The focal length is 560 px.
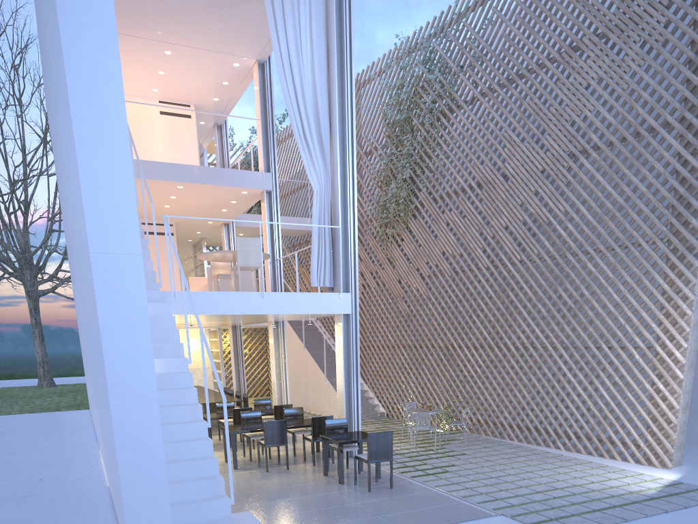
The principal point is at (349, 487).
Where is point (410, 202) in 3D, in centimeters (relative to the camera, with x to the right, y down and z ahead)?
(69, -320, 631)

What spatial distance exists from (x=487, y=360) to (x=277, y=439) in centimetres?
251

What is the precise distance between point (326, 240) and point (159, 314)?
1.50 m

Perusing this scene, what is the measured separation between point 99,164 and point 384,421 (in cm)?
506

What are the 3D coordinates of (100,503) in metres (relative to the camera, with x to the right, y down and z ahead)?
(-1.69, 0.11, 3.82)

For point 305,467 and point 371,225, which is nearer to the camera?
point 305,467

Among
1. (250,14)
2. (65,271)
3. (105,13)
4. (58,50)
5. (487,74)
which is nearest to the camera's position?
(105,13)

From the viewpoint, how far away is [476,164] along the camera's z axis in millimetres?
5451

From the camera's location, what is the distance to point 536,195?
16.5 ft

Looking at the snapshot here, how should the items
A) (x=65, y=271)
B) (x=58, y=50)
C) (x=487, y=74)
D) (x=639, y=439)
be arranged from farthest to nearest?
(x=65, y=271), (x=487, y=74), (x=639, y=439), (x=58, y=50)

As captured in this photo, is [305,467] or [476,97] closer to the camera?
[305,467]

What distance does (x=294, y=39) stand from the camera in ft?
13.5

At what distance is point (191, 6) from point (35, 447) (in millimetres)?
4301

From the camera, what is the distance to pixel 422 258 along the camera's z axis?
6324 mm

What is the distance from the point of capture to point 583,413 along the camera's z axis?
4947mm

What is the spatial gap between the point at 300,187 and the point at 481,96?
12.7 ft

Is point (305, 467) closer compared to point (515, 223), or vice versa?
point (305, 467)

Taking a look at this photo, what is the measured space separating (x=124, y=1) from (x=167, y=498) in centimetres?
465

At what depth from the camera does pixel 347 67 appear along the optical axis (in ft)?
13.8

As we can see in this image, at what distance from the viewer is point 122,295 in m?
2.23

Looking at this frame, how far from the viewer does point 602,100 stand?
5.53 metres

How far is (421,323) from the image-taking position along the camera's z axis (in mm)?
6508

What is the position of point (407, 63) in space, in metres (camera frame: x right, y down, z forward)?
(0.62, -4.46, 5.91)
